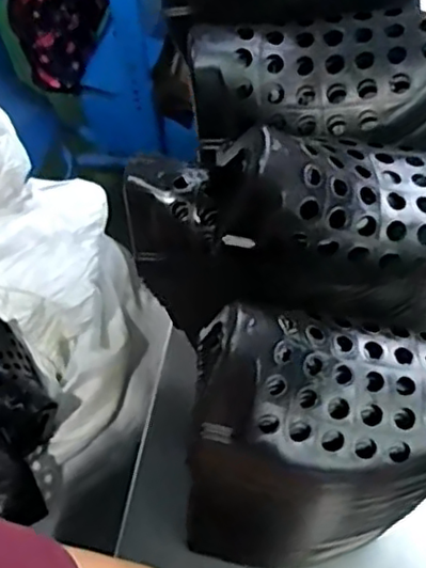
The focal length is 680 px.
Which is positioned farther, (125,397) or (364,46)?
(125,397)

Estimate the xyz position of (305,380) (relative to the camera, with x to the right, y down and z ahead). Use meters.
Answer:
(0.044, 0.046, 0.319)

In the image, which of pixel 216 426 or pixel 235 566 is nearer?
pixel 216 426

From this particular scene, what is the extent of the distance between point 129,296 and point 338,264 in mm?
513

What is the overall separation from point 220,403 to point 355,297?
0.098 metres

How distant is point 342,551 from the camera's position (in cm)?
46.4

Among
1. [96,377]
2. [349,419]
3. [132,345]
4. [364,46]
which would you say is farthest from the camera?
[132,345]

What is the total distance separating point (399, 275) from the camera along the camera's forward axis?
347mm

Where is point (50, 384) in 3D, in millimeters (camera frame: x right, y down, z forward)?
(-172, 107, 718)

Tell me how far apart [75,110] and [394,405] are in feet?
4.554

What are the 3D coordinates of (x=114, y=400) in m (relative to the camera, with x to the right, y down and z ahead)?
(-0.105, 0.125, 0.723)

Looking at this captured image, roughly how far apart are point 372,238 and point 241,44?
0.144 meters

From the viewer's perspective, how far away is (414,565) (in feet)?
1.545

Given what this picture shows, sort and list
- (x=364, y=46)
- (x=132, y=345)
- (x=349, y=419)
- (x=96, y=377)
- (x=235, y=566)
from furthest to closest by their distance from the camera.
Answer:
(x=132, y=345)
(x=96, y=377)
(x=235, y=566)
(x=364, y=46)
(x=349, y=419)

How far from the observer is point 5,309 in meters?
0.711

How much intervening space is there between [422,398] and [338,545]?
0.172m

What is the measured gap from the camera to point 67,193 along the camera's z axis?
0.802 meters

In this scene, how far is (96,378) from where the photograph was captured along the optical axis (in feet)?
2.316

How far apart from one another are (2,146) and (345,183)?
0.612 metres

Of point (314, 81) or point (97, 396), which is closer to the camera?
point (314, 81)

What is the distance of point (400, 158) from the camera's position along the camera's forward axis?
357mm

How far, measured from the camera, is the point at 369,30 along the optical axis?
38.8 cm

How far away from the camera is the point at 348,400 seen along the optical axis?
323 millimetres
